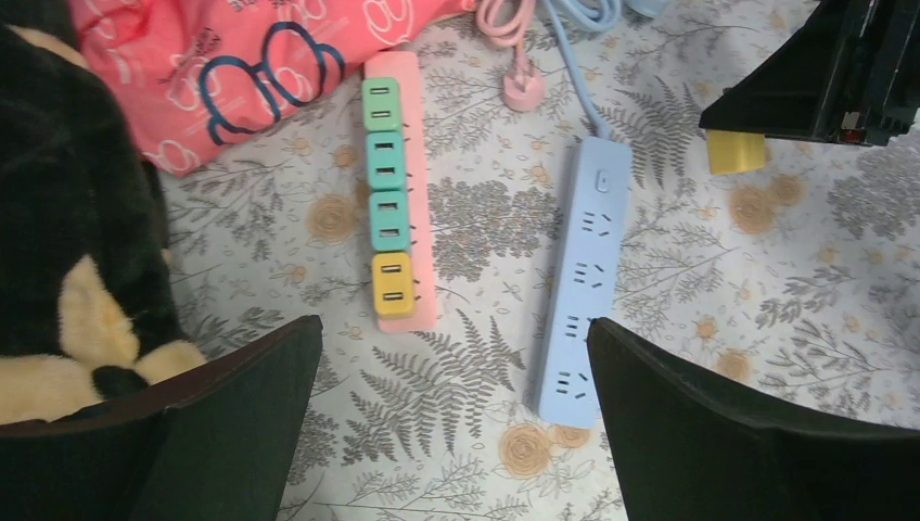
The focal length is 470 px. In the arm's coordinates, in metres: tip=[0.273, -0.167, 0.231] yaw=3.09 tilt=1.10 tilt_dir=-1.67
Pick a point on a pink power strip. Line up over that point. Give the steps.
Pink power strip: at (394, 64)
Spot straight below the gripper: (433, 351)
Offset right in the picture ≈ -0.037 m
Offset up in the picture ≈ 0.228 m
Picture right, in the arm's axes = (cos(yaw), sin(yaw)) = (cos(3.09), sin(3.09)) = (-0.999, 0.052)
Picture up, in the arm's axes = (-sin(yaw), cos(yaw)) = (-0.052, -0.999)
Move = offset right * picture right + offset up * picture up = -0.037 * (-0.999, 0.052) + 0.228 * (-0.052, -0.999) = (0.025, -0.230) m
Goal = tip + move = (0.273, -0.167) + (0.025, -0.230) = (0.298, -0.397) m
Distance to move = sqrt(0.025^2 + (-0.230)^2) = 0.231 m
Lined up before moving (within 0.02 m)? 0.231 >= 0.02, so no
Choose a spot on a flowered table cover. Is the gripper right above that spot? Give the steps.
Flowered table cover: at (771, 268)
Spot straight below the gripper: (433, 351)
Offset right in the picture ≈ 0.295 m
Offset up in the picture ≈ 0.074 m
Picture right, in the arm's axes = (cos(yaw), sin(yaw)) = (cos(3.09), sin(3.09)) = (-0.999, 0.052)
Picture up, in the arm's axes = (-sin(yaw), cos(yaw)) = (-0.052, -0.999)
Move = offset right * picture right + offset up * picture up = 0.295 * (-0.999, 0.052) + 0.074 * (-0.052, -0.999) = (-0.299, -0.059) m
Goal = tip + move = (0.273, -0.167) + (-0.299, -0.059) = (-0.026, -0.226) m
Distance to move = sqrt((-0.299)^2 + (-0.059)^2) = 0.305 m
Lined up (within 0.02 m)? 0.305 >= 0.02, so no
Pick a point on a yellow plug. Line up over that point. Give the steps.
Yellow plug: at (391, 265)
Spot straight below the gripper: (433, 351)
Offset right in the picture ≈ -0.031 m
Offset up in the picture ≈ 0.052 m
Picture right, in the arm's axes = (cos(yaw), sin(yaw)) = (cos(3.09), sin(3.09)) = (-0.999, 0.052)
Picture up, in the arm's axes = (-sin(yaw), cos(yaw)) = (-0.052, -0.999)
Move = offset right * picture right + offset up * picture up = -0.031 * (-0.999, 0.052) + 0.052 * (-0.052, -0.999) = (0.028, -0.054) m
Goal = tip + move = (0.273, -0.167) + (0.028, -0.054) = (0.301, -0.221) m
Distance to move = sqrt(0.028^2 + (-0.054)^2) = 0.061 m
Lined up before moving (within 0.02 m)? 0.061 >= 0.02, so no
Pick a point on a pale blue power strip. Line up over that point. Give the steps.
Pale blue power strip: at (599, 189)
Spot straight below the gripper: (433, 351)
Offset right in the picture ≈ 0.129 m
Offset up in the picture ≈ 0.128 m
Picture right, in the arm's axes = (cos(yaw), sin(yaw)) = (cos(3.09), sin(3.09)) = (-0.999, 0.052)
Picture up, in the arm's axes = (-sin(yaw), cos(yaw)) = (-0.052, -0.999)
Move = offset right * picture right + offset up * picture up = 0.129 * (-0.999, 0.052) + 0.128 * (-0.052, -0.999) = (-0.136, -0.121) m
Goal = tip + move = (0.273, -0.167) + (-0.136, -0.121) = (0.137, -0.288) m
Distance to move = sqrt((-0.136)^2 + (-0.121)^2) = 0.182 m
Lined up before moving (within 0.02 m)? 0.182 >= 0.02, so no
